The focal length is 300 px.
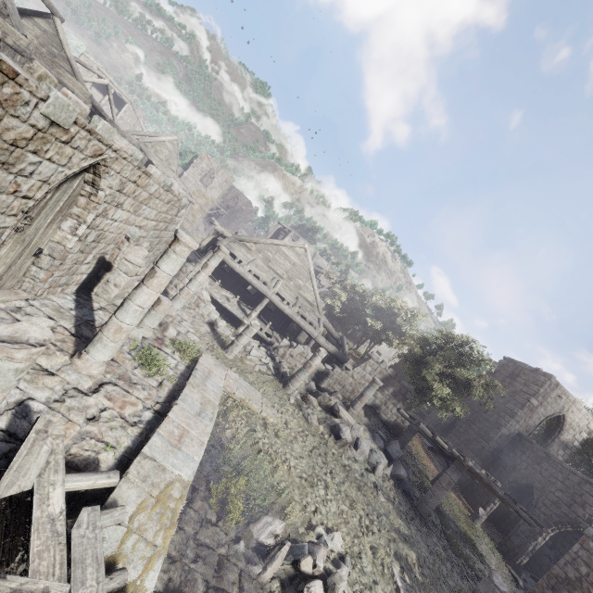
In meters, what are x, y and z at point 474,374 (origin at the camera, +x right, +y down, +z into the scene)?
(10.19, 4.47, 16.94)

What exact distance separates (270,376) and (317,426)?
3466 mm

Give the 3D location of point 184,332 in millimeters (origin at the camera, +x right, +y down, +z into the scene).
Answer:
(-5051, 1614, 13414)

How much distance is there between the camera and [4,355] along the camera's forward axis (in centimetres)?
342

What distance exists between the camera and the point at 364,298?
3422 cm

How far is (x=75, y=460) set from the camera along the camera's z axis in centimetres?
515

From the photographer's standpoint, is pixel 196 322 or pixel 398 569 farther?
pixel 196 322

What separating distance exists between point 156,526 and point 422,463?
61.7 feet

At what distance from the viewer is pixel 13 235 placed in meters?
6.27

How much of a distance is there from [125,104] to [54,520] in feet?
189

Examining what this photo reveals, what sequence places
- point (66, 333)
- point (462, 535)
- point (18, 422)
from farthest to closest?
1. point (462, 535)
2. point (66, 333)
3. point (18, 422)

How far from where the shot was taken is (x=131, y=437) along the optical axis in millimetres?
6328

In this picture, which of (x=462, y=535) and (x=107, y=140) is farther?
(x=462, y=535)

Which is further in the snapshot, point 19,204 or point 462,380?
point 462,380

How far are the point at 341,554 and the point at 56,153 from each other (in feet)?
38.5

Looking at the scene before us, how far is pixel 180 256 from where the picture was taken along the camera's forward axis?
6871mm

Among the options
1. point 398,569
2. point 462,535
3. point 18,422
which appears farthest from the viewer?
point 462,535

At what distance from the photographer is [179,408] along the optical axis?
7742 millimetres

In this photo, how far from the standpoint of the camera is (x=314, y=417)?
14.0m

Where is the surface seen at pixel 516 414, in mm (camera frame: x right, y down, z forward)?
(15644, 8398, 21078)

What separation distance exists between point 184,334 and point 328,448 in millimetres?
7961

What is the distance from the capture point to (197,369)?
10.5 meters

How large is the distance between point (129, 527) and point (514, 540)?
893 inches
